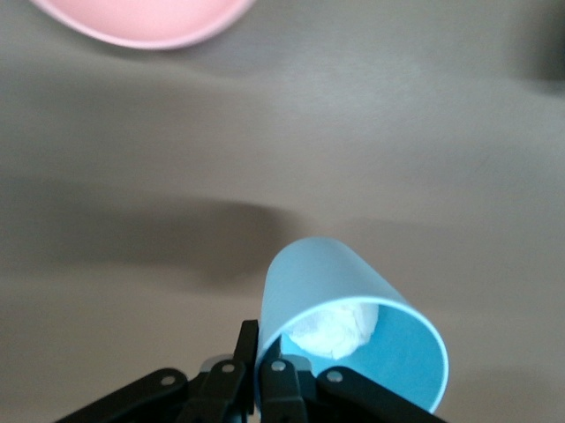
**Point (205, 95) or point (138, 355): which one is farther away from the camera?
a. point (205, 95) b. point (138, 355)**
b. point (138, 355)

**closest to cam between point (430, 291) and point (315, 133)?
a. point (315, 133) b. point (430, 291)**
a. point (315, 133)

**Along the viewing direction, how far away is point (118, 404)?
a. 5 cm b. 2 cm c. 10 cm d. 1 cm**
c. 10 cm

